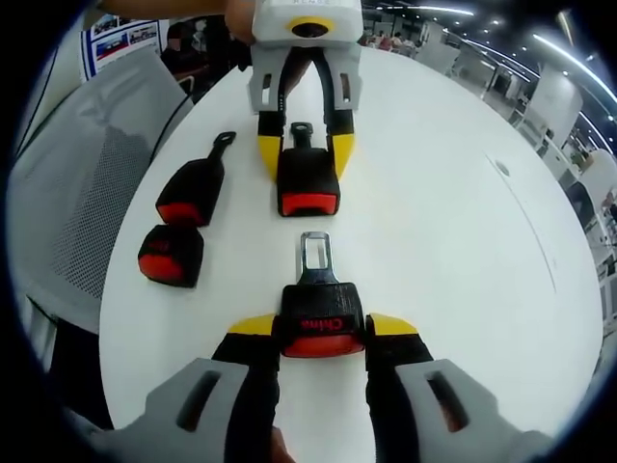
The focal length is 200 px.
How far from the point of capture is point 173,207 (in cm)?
14.5

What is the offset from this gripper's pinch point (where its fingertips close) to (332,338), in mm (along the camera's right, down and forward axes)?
(7, 0, -18)

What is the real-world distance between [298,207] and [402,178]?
0.139 m

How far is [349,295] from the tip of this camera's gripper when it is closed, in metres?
0.028

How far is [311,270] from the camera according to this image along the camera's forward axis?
14.8 centimetres

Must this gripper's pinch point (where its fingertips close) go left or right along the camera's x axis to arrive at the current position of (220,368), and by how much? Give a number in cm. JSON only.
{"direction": "left", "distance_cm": 3.8}

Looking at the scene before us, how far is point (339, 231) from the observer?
177 millimetres

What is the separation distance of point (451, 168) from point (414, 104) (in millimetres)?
206

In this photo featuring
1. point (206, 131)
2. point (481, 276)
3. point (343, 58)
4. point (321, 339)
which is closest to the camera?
point (321, 339)

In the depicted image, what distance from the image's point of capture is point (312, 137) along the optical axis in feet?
0.828

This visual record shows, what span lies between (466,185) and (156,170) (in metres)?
0.446

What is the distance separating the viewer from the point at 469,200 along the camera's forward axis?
22.2 centimetres

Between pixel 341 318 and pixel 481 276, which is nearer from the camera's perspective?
pixel 341 318

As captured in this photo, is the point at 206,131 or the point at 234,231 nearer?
the point at 234,231

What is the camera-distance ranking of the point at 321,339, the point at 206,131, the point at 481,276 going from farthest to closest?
the point at 206,131 > the point at 481,276 > the point at 321,339

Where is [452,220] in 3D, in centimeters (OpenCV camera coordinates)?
(16.0, -1.3, 19.7)

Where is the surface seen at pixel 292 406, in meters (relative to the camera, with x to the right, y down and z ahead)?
(-0.014, 0.116, 0.098)

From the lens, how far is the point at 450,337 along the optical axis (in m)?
0.127

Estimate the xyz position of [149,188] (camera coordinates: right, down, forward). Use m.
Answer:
(-0.208, -0.055, 0.195)

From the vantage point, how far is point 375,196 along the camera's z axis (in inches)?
8.08

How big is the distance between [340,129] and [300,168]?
0.171 ft

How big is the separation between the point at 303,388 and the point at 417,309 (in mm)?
106

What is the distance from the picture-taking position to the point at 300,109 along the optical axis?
0.297 metres

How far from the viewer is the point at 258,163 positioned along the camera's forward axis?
0.221 meters

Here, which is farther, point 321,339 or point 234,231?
point 234,231

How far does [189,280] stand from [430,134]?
1.322ft

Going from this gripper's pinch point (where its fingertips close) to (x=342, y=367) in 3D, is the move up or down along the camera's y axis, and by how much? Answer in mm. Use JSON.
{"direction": "down", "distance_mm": 31}
